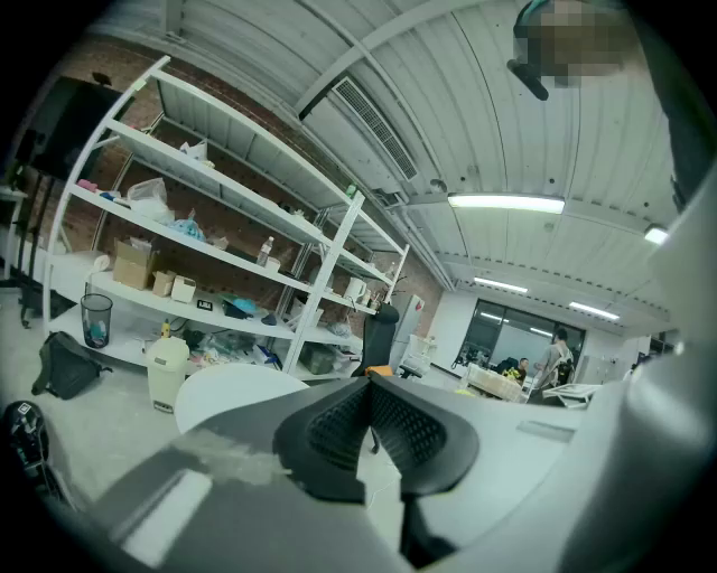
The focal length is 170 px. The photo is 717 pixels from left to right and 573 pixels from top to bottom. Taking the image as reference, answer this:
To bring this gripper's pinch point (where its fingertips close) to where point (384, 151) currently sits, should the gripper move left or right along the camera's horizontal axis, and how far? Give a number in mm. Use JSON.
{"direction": "right", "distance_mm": 219}

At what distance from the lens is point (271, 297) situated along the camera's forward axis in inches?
66.38

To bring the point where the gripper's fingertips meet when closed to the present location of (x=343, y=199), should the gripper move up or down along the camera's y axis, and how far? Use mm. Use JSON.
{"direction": "up", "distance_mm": 809}

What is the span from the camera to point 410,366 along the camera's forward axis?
110.55 inches

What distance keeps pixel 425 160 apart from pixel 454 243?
1.91m

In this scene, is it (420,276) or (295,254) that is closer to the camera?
(295,254)

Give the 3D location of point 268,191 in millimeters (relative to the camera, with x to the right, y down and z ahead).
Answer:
(-939, -970, 1408)

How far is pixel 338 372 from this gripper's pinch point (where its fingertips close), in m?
1.85

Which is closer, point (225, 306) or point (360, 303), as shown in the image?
point (225, 306)

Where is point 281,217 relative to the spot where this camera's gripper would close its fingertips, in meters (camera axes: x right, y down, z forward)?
(-0.558, -0.541, 0.917)

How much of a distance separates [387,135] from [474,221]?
1.82 metres

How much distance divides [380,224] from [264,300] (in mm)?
2009

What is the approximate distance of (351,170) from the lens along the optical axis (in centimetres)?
183.4

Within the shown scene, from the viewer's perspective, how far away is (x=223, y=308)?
102.1 centimetres

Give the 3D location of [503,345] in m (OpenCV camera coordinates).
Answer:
(4.010, 1.596, 3.899)

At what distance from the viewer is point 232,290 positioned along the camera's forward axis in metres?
1.40

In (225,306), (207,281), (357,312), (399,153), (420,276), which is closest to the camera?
(225,306)

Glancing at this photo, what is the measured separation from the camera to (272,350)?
5.476 ft

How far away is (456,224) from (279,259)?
8.813 ft

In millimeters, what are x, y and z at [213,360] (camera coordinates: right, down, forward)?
(-1099, 525, 946)

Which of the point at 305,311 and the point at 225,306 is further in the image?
the point at 305,311

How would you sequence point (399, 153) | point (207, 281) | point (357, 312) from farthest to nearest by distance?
point (357, 312)
point (399, 153)
point (207, 281)

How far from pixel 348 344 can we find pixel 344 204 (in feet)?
4.67

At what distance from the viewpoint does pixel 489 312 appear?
4387mm

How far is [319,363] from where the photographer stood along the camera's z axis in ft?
5.09

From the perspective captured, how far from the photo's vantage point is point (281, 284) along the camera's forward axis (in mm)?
1731

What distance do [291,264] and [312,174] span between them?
3.257ft
